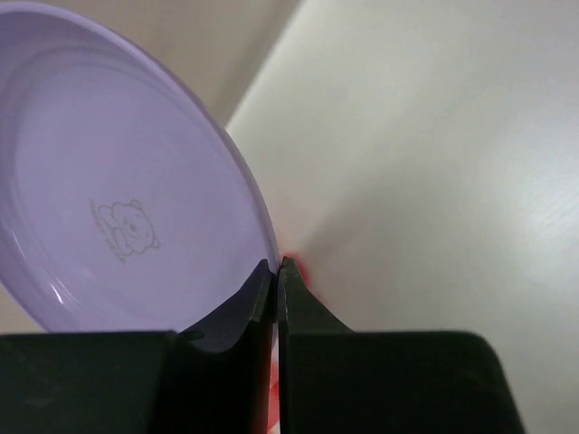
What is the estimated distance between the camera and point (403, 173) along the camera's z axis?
0.326 metres

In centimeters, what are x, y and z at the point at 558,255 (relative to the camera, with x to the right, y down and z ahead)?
(18.2, 2.4, 24.0)

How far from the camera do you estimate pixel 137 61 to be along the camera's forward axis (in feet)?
0.440

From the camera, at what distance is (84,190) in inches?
7.43

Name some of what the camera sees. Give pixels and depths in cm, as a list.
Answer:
- plate (118, 199): 18.2 cm

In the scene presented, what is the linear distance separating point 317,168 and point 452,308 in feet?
0.653

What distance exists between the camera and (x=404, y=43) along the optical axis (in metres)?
0.342

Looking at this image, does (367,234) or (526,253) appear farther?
(367,234)

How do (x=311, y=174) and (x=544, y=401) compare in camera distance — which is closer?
(x=544, y=401)

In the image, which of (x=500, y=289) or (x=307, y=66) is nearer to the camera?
(x=500, y=289)

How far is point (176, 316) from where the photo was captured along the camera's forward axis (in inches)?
7.73

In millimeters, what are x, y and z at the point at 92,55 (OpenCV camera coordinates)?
(-82, -68, 146)

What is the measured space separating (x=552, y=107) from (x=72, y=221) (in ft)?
1.072

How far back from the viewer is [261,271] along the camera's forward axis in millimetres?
123

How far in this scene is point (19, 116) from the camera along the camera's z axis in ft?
0.587

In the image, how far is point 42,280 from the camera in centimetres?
22.3

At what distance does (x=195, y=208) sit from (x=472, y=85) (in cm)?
25.6

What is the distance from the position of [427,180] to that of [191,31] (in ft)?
1.015
